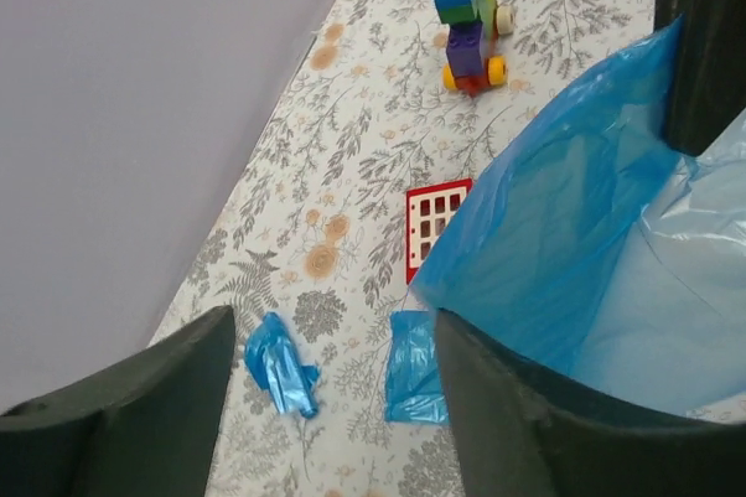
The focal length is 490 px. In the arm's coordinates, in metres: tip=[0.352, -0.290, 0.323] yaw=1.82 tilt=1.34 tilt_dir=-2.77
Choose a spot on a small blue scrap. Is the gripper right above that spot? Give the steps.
Small blue scrap: pixel (273, 365)
Going straight down, the gripper lands at: (508, 421)
Error right in the image: about -0.216 m
Error up in the image: about 0.063 m
Image right, in the arm's axes = (cos(yaw), sin(yaw)) = (cos(1.82), sin(1.82)) = (-0.247, 0.969)
Image up, in the arm's axes = (-sin(yaw), cos(yaw)) = (-0.969, -0.247)
Move = error right * image right + error up * image up = -0.216 * (-0.247, 0.969) + 0.063 * (-0.969, -0.247) = (-0.008, -0.225) m
New position = tip + move = (0.352, -0.290) + (-0.008, -0.225) = (0.344, -0.515) m
Distance to move = sqrt((-0.008)^2 + (-0.225)^2) = 0.225 m
Lined up (within 0.02 m)? 0.225 >= 0.02, so no
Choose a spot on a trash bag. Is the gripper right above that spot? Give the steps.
Trash bag: pixel (581, 262)
Going straight down, the gripper lands at: (508, 421)
Error right in the image: about 0.070 m
Error up in the image: about 0.017 m
Image right, in the arm's axes = (cos(yaw), sin(yaw)) = (cos(1.82), sin(1.82)) = (-0.247, 0.969)
Image up, in the arm's axes = (-sin(yaw), cos(yaw)) = (-0.969, -0.247)
Move = error right * image right + error up * image up = 0.070 * (-0.247, 0.969) + 0.017 * (-0.969, -0.247) = (-0.034, 0.064) m
New position = tip + move = (0.352, -0.290) + (-0.034, 0.064) = (0.318, -0.226) m
Distance to move = sqrt((-0.034)^2 + 0.064^2) = 0.072 m
Lined up (within 0.02 m)? 0.072 >= 0.02, so no
